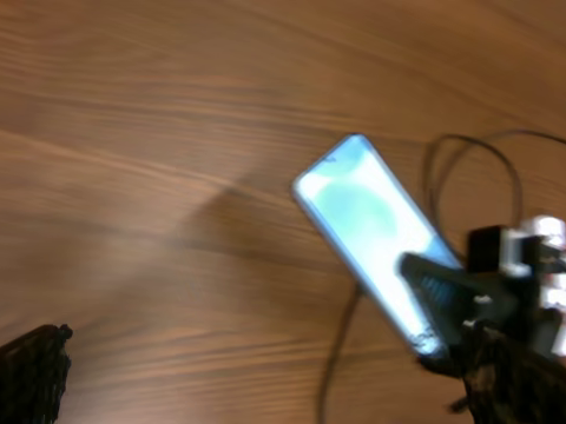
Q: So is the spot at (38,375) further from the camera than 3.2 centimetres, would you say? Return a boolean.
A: true
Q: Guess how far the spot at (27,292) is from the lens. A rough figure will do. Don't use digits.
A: thirty-three centimetres
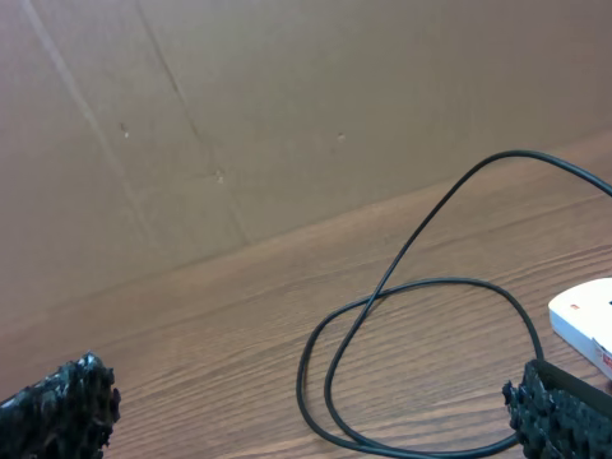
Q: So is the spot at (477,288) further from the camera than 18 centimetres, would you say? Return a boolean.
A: true
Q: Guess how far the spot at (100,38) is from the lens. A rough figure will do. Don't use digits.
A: fifty-five centimetres
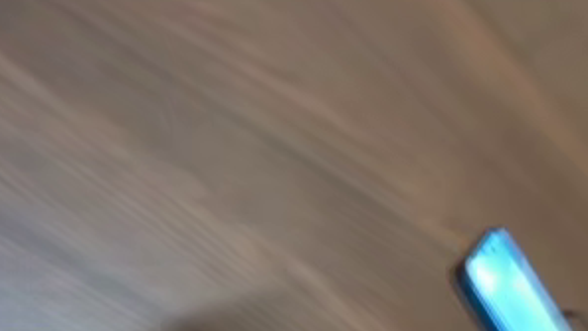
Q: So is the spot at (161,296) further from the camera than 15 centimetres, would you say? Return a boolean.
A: true
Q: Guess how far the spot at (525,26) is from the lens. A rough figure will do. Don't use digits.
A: sixty-six centimetres
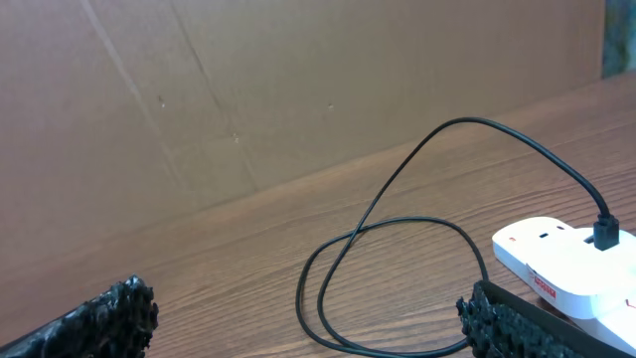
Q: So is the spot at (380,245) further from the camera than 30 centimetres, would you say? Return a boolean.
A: true
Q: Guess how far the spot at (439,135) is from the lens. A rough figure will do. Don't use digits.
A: fifty-nine centimetres
